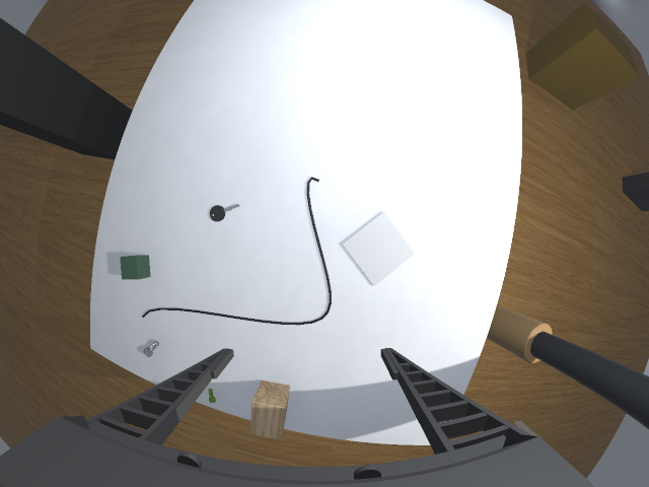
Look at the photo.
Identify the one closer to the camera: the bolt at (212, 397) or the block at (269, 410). The block
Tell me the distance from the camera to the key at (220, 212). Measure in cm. Approximately 41.3 cm
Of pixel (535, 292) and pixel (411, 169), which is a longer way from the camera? Pixel (535, 292)
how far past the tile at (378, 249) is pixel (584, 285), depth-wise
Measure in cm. Approximately 88.5 cm
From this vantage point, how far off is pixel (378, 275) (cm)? Approximately 41.8 cm
